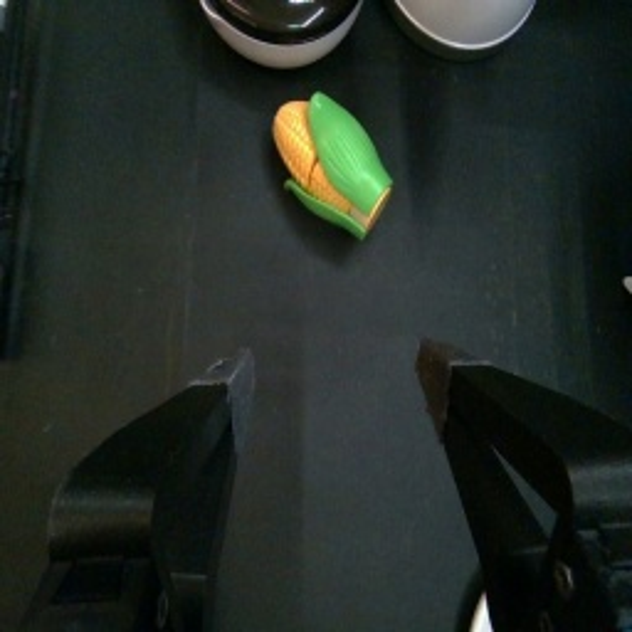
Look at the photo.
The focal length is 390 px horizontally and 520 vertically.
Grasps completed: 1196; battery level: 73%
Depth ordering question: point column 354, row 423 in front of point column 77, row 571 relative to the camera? No
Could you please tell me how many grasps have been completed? 1196 grasps have been completed.
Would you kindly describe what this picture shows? An open black two-fingered gripper faces a yellow and green toy ear of corn on a dark surface, with parts of rounded, bowl-like items at the top edge.
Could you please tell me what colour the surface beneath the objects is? Black or very dark grey
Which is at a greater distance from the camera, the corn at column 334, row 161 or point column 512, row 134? Farther: point column 512, row 134
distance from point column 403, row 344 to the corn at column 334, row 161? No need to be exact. That's roughly 10 cm.
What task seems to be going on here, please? The open gripper seems to be getting ready to pick up the toy corn.
